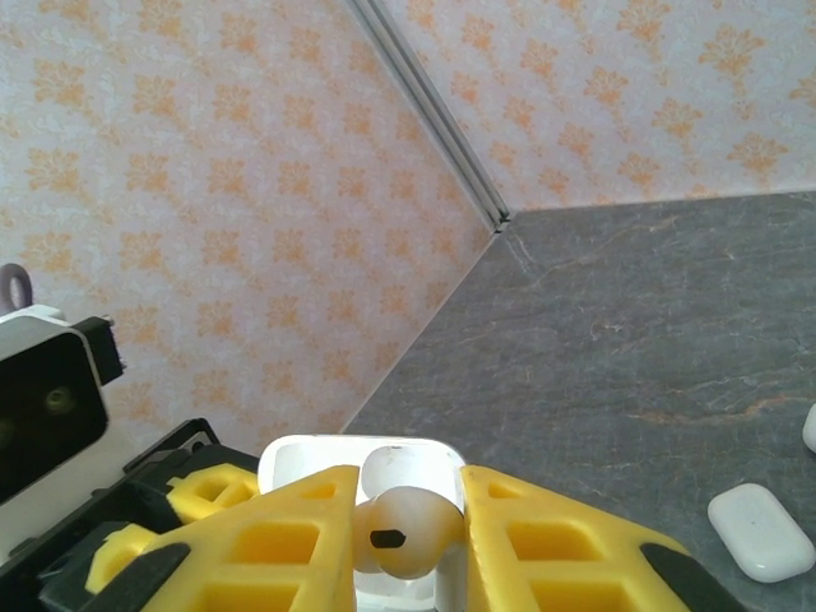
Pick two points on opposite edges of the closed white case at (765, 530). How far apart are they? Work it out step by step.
Physical span ≈ 4.5 cm
Edges: (731, 554), (790, 514)
Apparent span = √((790 - 731)² + (554 - 514)²) = 71 px
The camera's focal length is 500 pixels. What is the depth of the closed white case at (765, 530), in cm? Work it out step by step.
Distance = focal length · physical span / apparent span = 500 · 4.5 / 71 = 31.7 cm
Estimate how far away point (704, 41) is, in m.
0.510
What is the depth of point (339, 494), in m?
0.078
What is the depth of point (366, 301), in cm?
80.2
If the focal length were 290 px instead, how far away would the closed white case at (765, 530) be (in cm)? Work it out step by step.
Distance = focal length · physical span / apparent span = 290 · 4.5 / 71 = 18.4 cm
